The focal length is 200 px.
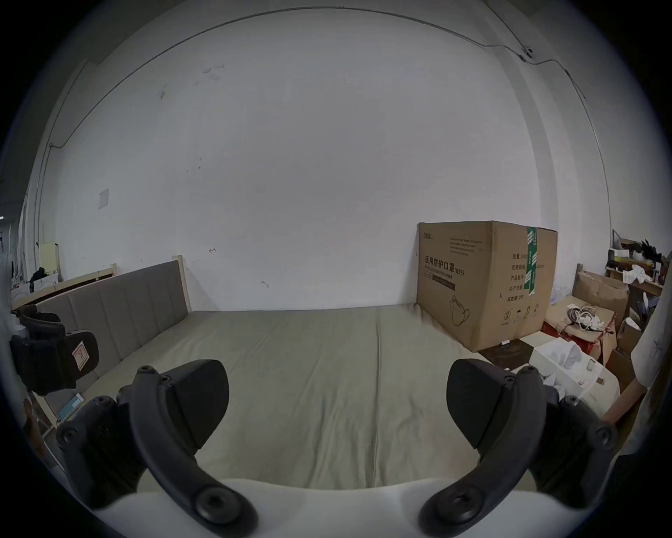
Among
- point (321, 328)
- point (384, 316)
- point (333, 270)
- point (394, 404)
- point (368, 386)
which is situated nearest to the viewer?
point (394, 404)

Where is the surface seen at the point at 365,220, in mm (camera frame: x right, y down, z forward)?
(167, -274, 1091)

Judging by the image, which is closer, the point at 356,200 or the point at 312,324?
the point at 312,324

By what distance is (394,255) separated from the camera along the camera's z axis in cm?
113.7

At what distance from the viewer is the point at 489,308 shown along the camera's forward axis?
1.880ft

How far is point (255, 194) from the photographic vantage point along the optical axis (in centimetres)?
102.6

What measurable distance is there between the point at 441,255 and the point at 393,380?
2.074ft

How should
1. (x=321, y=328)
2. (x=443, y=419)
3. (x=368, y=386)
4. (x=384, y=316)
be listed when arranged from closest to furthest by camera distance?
(x=443, y=419) → (x=368, y=386) → (x=321, y=328) → (x=384, y=316)

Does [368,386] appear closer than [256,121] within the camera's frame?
Yes

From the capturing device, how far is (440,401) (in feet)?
1.353

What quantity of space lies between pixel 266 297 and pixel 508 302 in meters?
1.218

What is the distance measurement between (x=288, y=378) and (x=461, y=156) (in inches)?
60.24

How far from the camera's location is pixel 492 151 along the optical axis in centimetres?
98.3

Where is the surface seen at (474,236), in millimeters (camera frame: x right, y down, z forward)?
(521, -122, 624)

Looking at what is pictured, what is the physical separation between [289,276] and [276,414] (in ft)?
2.602

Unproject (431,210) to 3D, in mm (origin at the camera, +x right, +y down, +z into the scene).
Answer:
(577, -354, 1078)

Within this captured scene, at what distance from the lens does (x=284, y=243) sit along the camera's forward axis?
108.7 centimetres

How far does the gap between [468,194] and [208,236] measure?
1.656m

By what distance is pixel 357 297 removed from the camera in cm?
116.7

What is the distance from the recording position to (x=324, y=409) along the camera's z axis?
1.416 feet

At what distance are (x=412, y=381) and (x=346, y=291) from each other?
2.284 ft

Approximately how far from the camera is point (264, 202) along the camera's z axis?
40.86 inches
